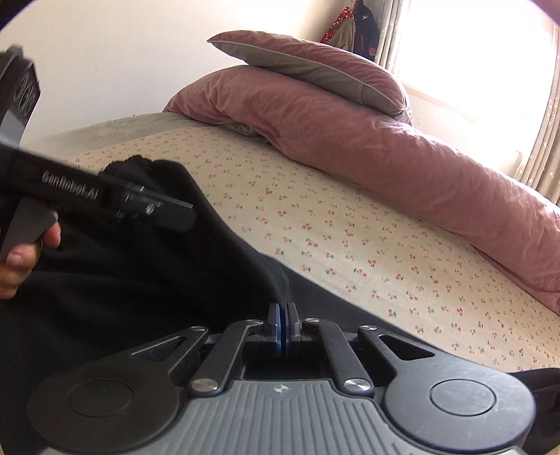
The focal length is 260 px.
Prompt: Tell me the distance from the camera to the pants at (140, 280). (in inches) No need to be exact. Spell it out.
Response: seven inches

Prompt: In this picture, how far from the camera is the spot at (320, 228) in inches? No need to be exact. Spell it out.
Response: fifteen inches

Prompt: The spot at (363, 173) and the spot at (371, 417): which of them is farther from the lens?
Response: the spot at (363, 173)

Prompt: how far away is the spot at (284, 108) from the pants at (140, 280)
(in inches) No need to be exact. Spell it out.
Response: twenty inches

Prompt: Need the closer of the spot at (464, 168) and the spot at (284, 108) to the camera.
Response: the spot at (464, 168)

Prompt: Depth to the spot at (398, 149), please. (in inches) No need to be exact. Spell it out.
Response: eighteen inches

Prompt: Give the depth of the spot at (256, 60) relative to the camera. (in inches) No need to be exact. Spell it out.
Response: twenty-six inches

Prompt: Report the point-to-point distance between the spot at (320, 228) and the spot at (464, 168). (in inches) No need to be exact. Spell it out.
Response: fourteen inches

